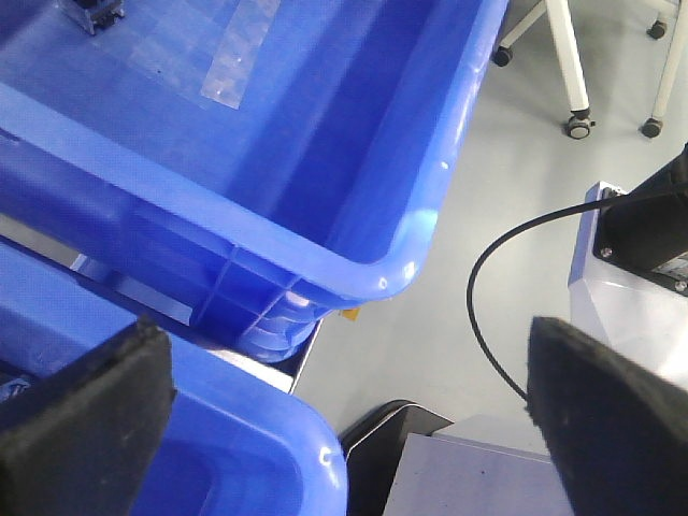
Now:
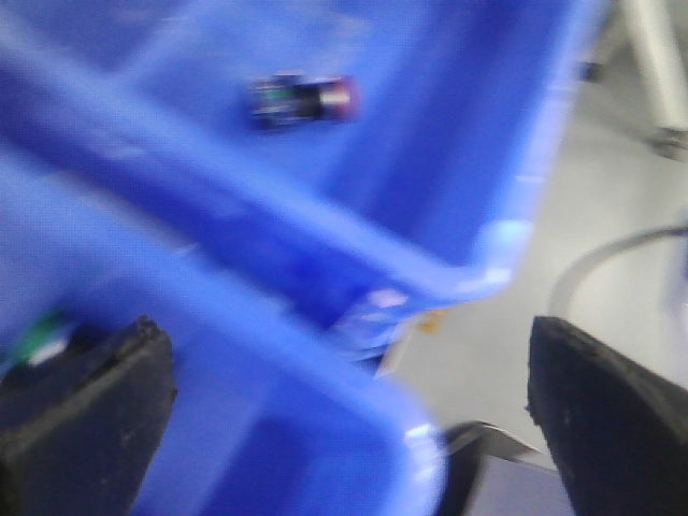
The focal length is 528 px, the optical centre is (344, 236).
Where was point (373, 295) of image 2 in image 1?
[286, 296]
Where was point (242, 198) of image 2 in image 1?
[126, 194]
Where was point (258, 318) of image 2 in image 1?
hidden
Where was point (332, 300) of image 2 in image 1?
[243, 304]
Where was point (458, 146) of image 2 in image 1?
[377, 131]
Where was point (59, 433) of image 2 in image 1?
on the gripper
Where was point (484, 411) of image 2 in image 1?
[404, 388]
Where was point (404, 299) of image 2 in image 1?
[319, 299]
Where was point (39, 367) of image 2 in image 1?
out of view
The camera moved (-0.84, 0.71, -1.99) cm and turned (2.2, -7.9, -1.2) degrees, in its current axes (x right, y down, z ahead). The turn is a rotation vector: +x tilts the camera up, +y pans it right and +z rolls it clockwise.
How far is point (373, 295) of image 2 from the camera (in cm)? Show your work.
Same point in image 1: (286, 296)
Lens distortion: small
Corrected for the turn = (286, 296) rotated by (-2.2, 7.9, 1.2) degrees = (357, 316)
Parallax in y = 316 − 295 = 21 px
Pixels from centre = 316 − 236 = 80 px
Depth = (focal length × move down − pixels from centre × move ahead) / parallax = (528 × 0.71 − 80 × (-1.99)) / 21 = (374.88 − (-159.2)) / 21 = 534.08 / 21 = 25.4 cm
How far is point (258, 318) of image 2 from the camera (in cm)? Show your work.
Same point in image 1: hidden, so can't triangulate
Estimated depth ≈ 19.6 cm
